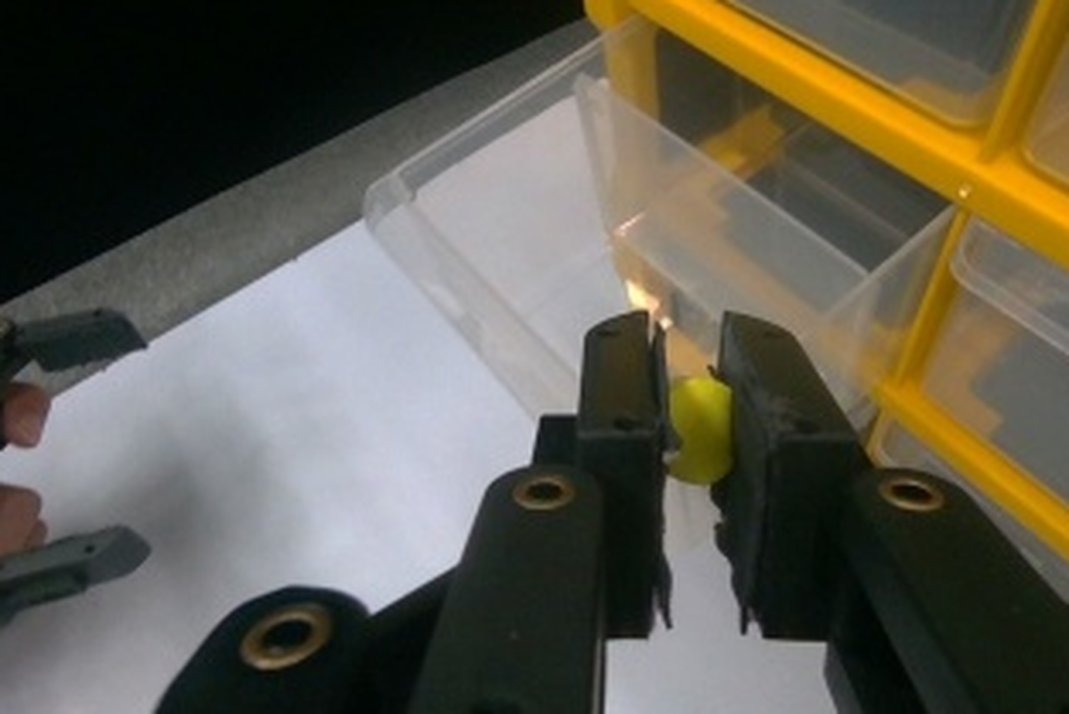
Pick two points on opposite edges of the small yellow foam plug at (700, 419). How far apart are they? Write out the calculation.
Actual size ≈ 1.4 cm
Endpoints: (700, 377), (700, 483)
Size in pixels = 483 - 377 = 106 px
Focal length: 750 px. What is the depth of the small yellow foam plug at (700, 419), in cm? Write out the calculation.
Depth = focal length · actual size / size in pixels = 750 · 1.4 / 106 = 9.9 cm
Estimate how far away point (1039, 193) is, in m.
0.15
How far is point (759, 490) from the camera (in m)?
0.08
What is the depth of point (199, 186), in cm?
128.1
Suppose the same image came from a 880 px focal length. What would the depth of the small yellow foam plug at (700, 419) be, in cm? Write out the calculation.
Depth = focal length · actual size / size in pixels = 880 · 1.4 / 106 = 11.6 cm
